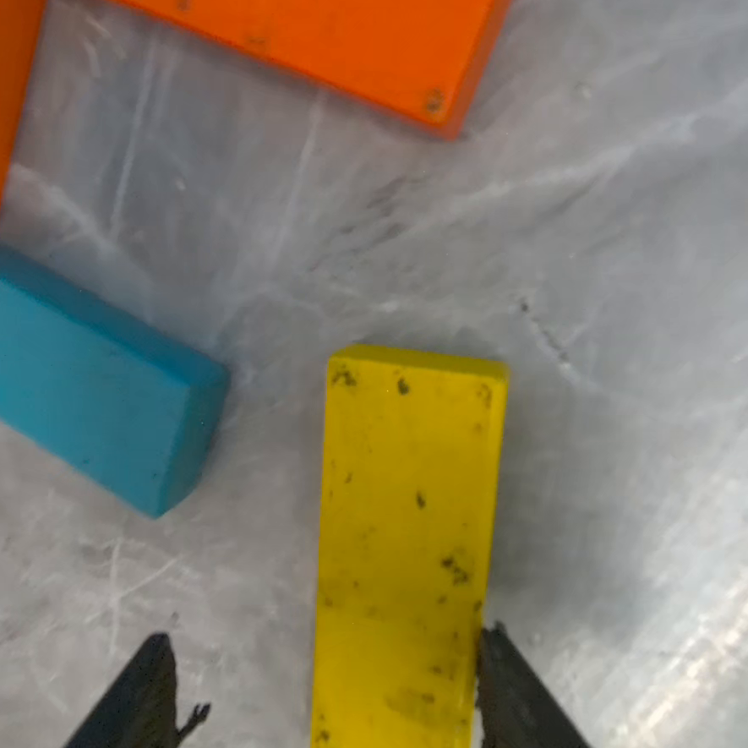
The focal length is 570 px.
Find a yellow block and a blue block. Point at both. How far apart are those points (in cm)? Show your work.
Yellow block: pixel (416, 408), depth ≈ 9.4 cm
Blue block: pixel (101, 387), depth ≈ 11.5 cm
Offset across the image ≈ 6.0 cm
Depth offset = 11.5 − 9.4 = 2.1 cm
Straight-line distance = √(offset across the image² + depth offset²) = √(6.0² + 2.1²) = 6.4 cm
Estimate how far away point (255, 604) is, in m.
0.129
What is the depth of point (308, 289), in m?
0.113
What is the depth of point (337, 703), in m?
0.108
